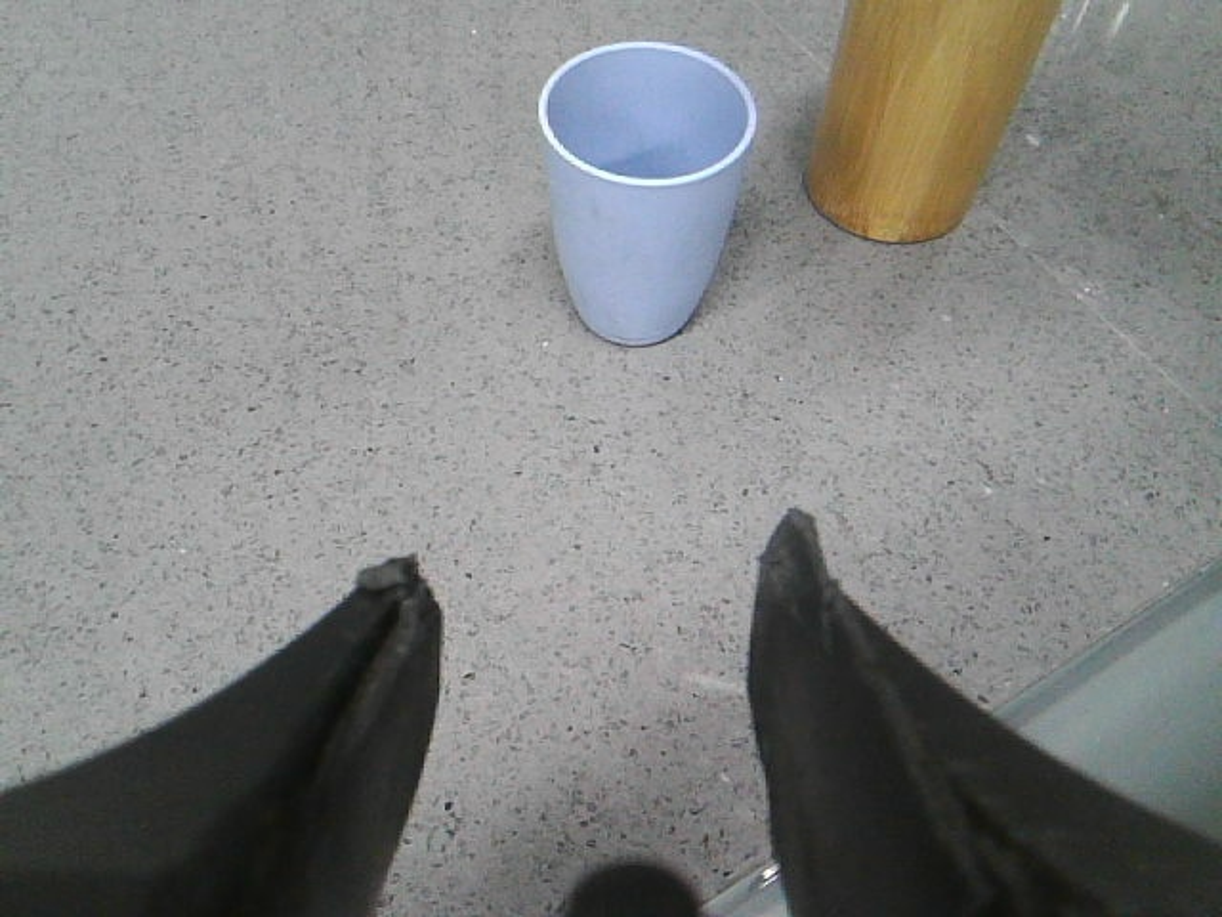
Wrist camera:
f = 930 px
(1) What gripper opening do I need for the cup located at (646, 123)?
Solution: The cup located at (646, 123): about 6.9 centimetres.
(2) I'd like to know the distance between the cup located at (646, 123) and the cylinder located at (930, 75).
Solution: Approximately 11.5 centimetres.
(3) depth from camera for the cup located at (646, 123)
Solution: The depth is 37.9 centimetres.
(4) For this image, determine the depth of the cylinder located at (930, 75).
Solution: I'd say 37.6 centimetres.
(5) Whats the length of the cup located at (646, 123)
Solution: Estimated 11.6 centimetres.
